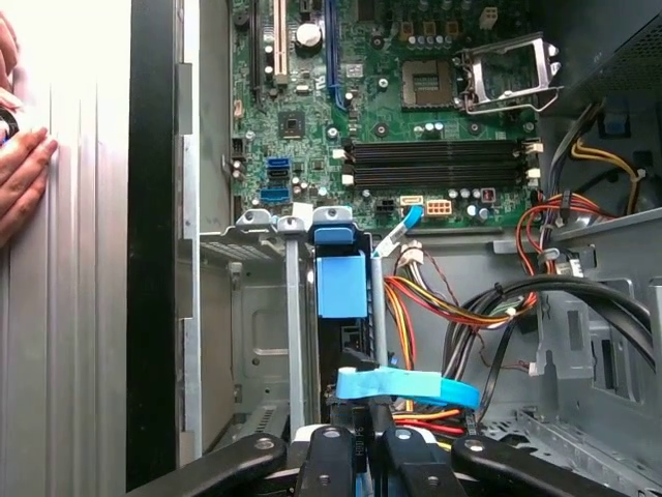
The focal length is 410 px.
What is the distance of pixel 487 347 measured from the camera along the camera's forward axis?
12.83 inches

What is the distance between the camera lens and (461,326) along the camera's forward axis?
27.8 cm

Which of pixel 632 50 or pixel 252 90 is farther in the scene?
pixel 252 90

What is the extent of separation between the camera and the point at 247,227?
0.19 meters

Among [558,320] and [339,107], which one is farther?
[339,107]

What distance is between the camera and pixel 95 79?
1.159 ft

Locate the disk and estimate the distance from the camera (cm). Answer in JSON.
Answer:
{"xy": [341, 287], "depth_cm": 17.8}

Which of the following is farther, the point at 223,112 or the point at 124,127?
the point at 124,127

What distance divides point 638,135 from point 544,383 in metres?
0.22

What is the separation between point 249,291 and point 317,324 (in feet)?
0.54

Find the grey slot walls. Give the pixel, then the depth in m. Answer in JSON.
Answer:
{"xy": [295, 312], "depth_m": 0.180}

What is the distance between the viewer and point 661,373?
170 mm

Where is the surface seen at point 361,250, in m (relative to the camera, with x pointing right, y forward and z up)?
(0.014, 0.185, 0.002)

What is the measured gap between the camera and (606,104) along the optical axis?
0.32m

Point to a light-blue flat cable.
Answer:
[408, 389]

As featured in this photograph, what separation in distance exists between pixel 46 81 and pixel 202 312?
271 mm

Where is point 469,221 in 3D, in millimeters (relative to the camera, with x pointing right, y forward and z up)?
(110, 324, 26)

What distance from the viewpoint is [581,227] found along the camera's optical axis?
285 mm

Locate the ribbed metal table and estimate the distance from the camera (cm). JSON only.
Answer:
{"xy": [71, 312], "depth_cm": 33.5}

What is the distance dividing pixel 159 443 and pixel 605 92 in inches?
14.39

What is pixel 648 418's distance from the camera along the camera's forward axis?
0.23 m
